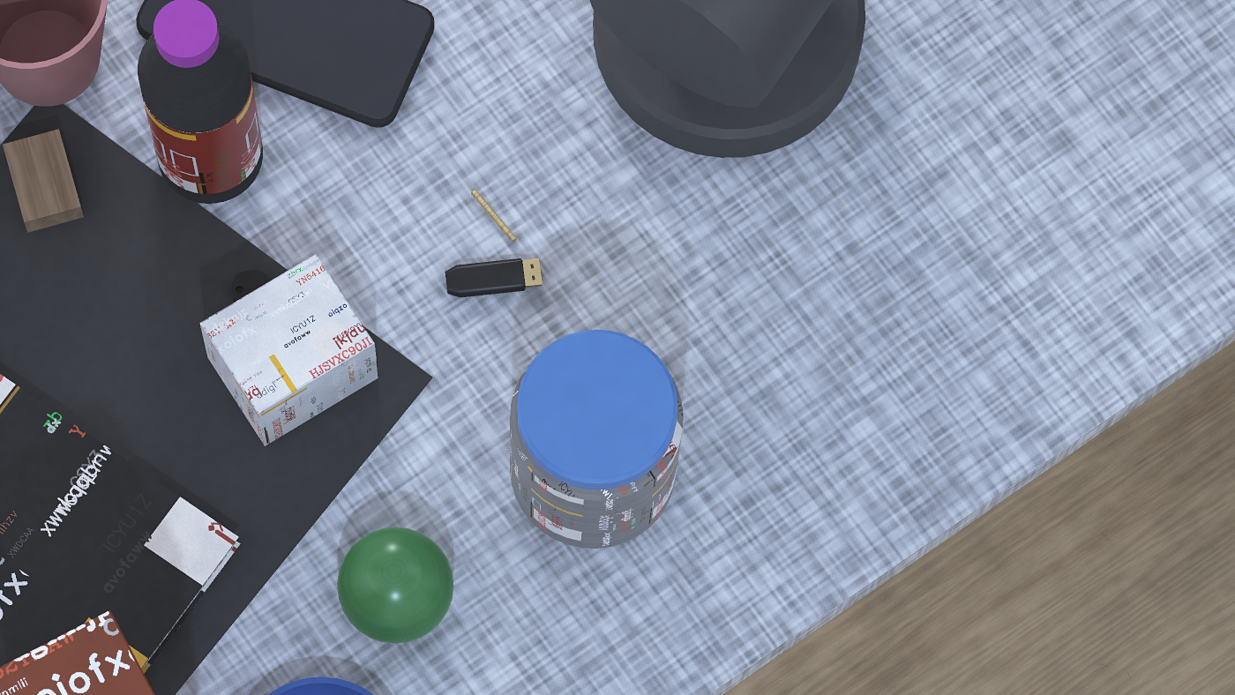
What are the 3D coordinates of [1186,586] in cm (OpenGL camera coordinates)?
(36.7, -15.5, -268.4)

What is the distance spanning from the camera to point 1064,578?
2.684 meters

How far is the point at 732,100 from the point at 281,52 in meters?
0.244

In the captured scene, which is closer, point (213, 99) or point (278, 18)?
point (213, 99)

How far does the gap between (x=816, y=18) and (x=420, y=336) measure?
0.259 m

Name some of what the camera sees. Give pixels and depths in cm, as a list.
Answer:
- box (290, 349): 202.6 cm

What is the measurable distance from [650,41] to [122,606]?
1.244 ft

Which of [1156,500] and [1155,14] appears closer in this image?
[1155,14]

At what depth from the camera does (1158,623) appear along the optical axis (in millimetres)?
2677

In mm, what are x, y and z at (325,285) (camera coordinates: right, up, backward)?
(-143, 30, -2036)

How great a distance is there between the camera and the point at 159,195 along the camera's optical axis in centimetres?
211.0

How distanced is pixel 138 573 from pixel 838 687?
73.5 centimetres

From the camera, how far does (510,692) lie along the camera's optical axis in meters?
2.038

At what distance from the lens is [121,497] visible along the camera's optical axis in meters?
2.047

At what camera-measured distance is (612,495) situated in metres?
1.969

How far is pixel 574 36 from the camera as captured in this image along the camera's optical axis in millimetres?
2143

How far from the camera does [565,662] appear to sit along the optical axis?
204.4 cm
